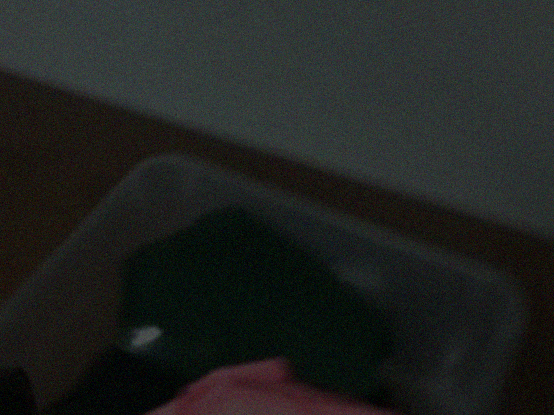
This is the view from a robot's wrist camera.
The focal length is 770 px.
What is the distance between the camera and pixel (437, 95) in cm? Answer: about 62.2 cm
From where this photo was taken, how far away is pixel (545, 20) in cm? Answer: about 52.8 cm
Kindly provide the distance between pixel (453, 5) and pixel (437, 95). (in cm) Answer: about 8.9 cm
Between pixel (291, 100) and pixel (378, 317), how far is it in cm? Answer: about 29.3 cm
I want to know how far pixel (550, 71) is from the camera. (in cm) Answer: about 55.7 cm
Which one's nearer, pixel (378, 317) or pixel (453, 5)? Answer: pixel (378, 317)
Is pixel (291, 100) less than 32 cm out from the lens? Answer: no
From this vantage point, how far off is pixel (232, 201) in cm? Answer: about 55.5 cm
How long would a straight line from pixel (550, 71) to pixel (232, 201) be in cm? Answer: about 25.8 cm
